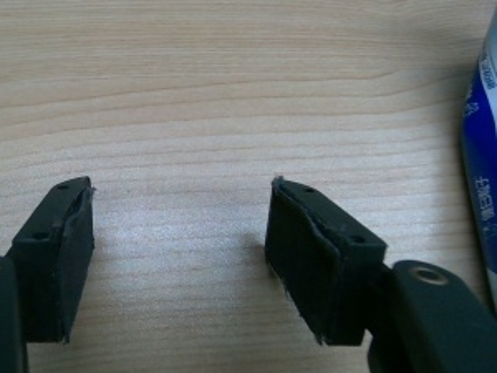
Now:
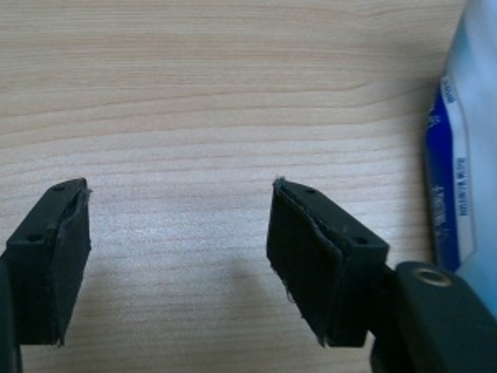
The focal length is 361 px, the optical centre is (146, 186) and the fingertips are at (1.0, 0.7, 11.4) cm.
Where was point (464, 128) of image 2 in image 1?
out of view
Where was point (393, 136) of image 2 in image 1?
[425, 126]
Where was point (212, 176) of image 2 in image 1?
[234, 169]
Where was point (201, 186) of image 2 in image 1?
[222, 180]
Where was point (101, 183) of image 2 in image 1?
[114, 177]
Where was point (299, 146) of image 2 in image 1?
[325, 137]
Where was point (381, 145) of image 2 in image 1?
[413, 135]
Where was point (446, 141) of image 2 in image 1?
[488, 129]
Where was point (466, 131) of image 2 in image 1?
out of view
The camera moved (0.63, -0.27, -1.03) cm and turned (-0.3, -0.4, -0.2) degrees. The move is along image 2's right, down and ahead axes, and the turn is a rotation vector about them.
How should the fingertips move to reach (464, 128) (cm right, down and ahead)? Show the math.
In image 1: out of view, so can't triangulate
Depth ≈ 12.0 cm
Right of the camera = (x − centre x) × depth / focal length = (464 − 146) × 12.0 / 361 = 10.6 cm
Down from the camera = (y − centre y) × depth / focal length = (128 − 186) × 12.0 / 361 = -1.9 cm
Offset = (right, down, depth) − fingertips = (10.6, -1.9, 12.0) − (1.0, 0.7, 11.4) = (9.6, -2.6, 0.6) cm
Would the fingertips close on that exact spot? no
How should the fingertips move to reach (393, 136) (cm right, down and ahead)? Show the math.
In image 1: (425, 126)
Lens distortion: small
Without the rotation = (425, 126) rotated by (0.3, 0.4, 0.2) degrees = (430, 125)
Shift in x = 430 − 393 = 37 px
Pixels from centre = 430 − 146 = 284 px
Depth = (focal length × move right − pixels from centre × move ahead) / shift = (361 × 0.63 − 284 × (-1.03)) / 37 = (227.43 − (-292.52)) / 37 = 519.95 / 37 = 14.1 cm
Right of the camera ≈ 9.8 cm
Down from the camera ≈ -1.9 cm
Offset = (right, down, depth) − fingertips = (9.8, -1.9, 14.1) − (1.0, 0.7, 11.4) = (8.8, -2.6, 2.7) cm
Would the fingertips close on that exact spot? no
